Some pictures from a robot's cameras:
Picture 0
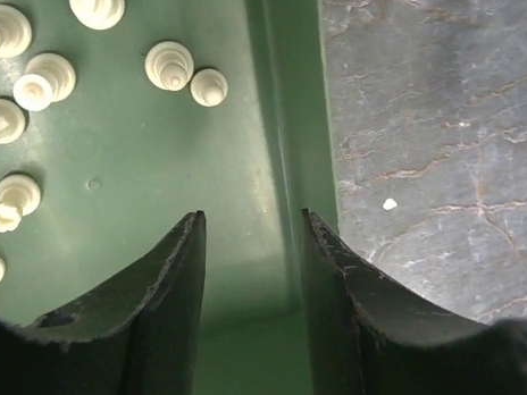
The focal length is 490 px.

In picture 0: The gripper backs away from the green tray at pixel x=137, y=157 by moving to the right.
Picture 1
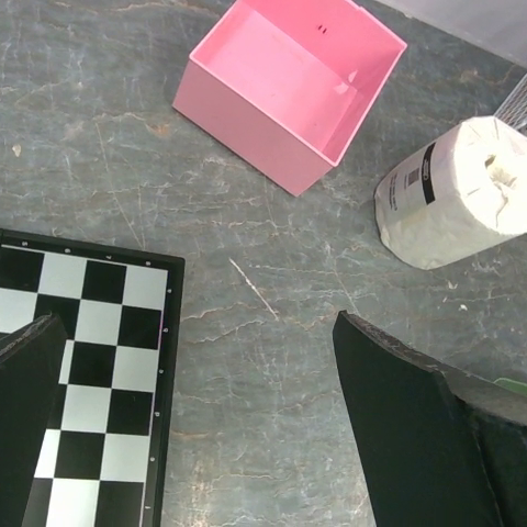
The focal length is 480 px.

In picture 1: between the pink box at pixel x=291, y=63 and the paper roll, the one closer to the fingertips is the paper roll.
